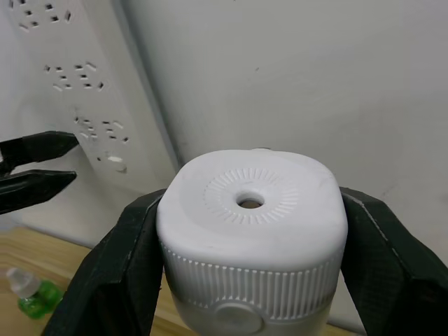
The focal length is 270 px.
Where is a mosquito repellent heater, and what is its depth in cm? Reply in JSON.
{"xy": [249, 223], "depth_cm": 7.3}
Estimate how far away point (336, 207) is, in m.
0.08
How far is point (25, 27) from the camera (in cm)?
16.8
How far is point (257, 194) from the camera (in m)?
0.09
